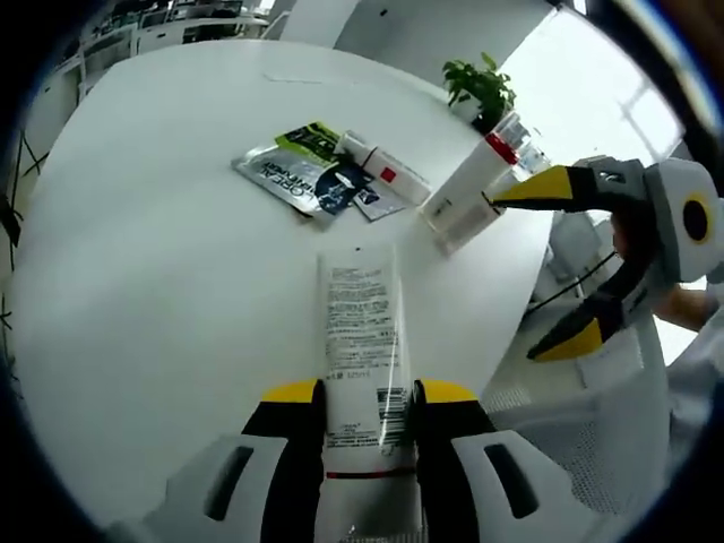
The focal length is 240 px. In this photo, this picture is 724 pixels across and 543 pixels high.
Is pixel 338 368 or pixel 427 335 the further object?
pixel 427 335

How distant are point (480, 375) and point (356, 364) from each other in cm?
15.9

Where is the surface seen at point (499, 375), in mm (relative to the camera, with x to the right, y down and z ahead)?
(141, 110, 209)

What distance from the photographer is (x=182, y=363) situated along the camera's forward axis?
104mm

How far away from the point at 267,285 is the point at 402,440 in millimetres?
127

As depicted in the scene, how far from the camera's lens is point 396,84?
27.21 inches

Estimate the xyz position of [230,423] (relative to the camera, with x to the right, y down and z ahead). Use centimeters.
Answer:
(-7.9, 8.8, 10.1)

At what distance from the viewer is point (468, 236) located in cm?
22.5

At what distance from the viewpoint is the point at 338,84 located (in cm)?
43.1

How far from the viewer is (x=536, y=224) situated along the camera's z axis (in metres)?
0.553

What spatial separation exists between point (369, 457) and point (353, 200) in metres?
0.213

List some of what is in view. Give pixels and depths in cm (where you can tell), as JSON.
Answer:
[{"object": "potted plant", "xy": [481, 96], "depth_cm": 72.0}, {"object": "small white tube", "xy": [382, 170], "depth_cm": 25.1}, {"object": "white table", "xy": [147, 283]}]

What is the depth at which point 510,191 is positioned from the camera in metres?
0.106

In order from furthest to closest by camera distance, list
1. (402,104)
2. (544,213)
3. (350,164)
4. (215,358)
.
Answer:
(544,213), (402,104), (350,164), (215,358)

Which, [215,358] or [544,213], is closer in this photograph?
[215,358]

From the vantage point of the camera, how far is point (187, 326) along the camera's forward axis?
11.6 cm

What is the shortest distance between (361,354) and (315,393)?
0.029 metres

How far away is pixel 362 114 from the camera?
36.9 cm
